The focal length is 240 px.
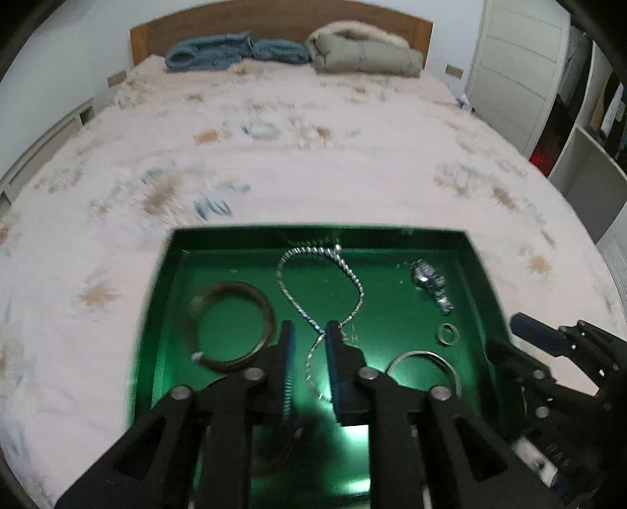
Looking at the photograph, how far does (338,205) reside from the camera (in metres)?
0.270

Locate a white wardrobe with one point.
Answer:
(521, 78)

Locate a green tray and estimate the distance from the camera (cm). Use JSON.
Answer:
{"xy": [314, 232], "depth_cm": 21.4}

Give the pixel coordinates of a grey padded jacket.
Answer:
(365, 53)

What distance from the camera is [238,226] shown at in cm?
20.4

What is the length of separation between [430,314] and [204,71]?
1194 mm

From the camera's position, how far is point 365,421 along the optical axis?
68 mm

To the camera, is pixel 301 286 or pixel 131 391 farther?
pixel 301 286

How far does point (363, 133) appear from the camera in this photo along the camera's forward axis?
405 mm

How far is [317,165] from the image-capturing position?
320 mm

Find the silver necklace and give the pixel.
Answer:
[345, 266]

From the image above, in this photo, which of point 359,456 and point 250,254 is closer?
point 359,456

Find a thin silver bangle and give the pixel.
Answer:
[425, 354]

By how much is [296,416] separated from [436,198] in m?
0.311

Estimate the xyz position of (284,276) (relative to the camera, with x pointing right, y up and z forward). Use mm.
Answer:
(-23, -11, 210)

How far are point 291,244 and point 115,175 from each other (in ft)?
1.268

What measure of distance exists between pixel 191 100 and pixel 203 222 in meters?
0.628

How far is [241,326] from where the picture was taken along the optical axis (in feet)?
0.590

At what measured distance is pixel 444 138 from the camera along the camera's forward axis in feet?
1.487

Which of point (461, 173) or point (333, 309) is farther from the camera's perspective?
point (461, 173)

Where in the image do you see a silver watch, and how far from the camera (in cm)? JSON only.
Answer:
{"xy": [431, 282], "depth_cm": 20.6}

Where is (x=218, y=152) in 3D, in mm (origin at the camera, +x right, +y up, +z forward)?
(-148, 180, 340)

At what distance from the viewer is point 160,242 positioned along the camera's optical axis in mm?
225
